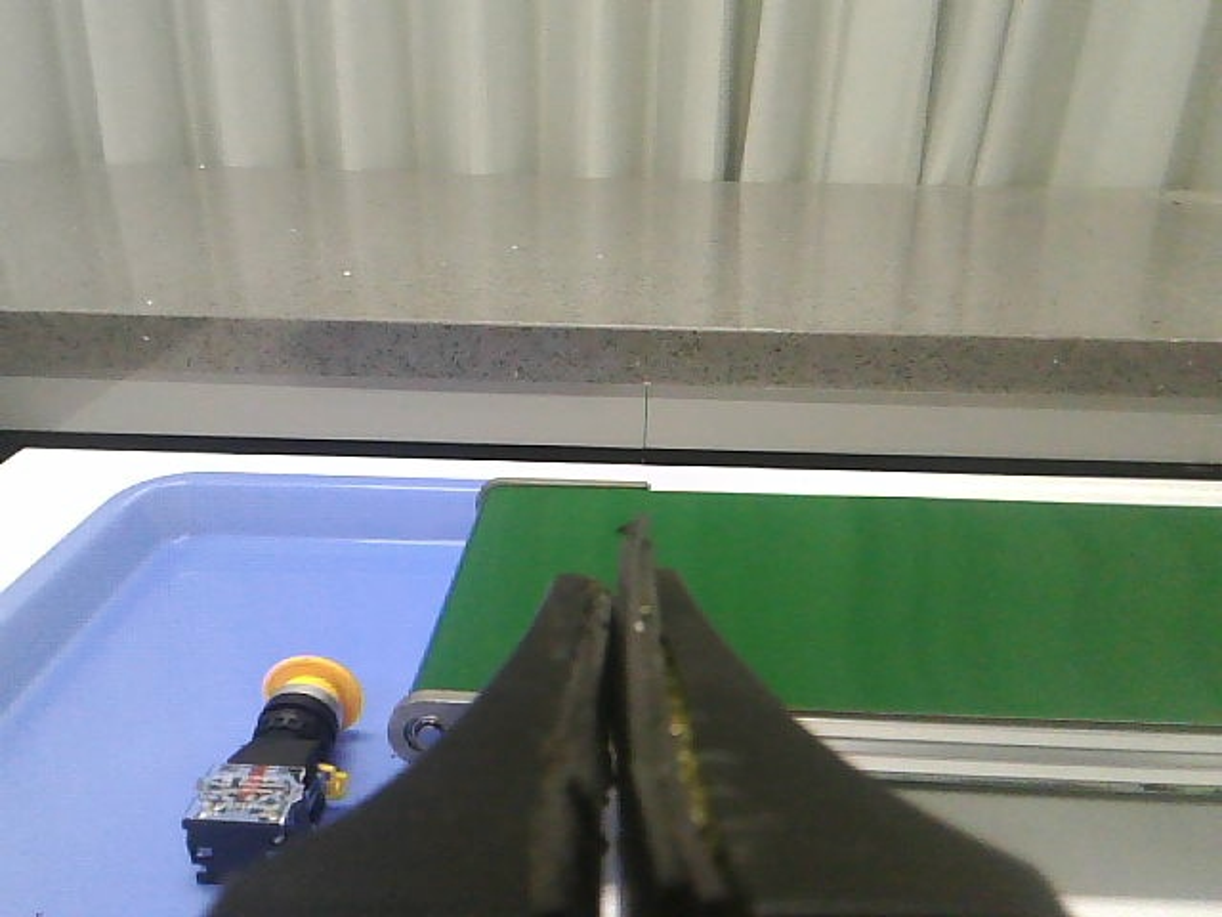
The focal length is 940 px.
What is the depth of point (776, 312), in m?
0.623
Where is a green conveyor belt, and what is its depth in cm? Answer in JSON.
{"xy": [860, 593], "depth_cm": 36.3}
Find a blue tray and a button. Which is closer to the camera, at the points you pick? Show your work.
Blue tray: at (115, 572), depth: about 46.8 cm
Button: at (275, 759), depth: about 32.5 cm
Comparison: 32.5 < 46.8
Closer: button
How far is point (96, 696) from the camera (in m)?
0.395
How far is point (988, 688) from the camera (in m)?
0.312
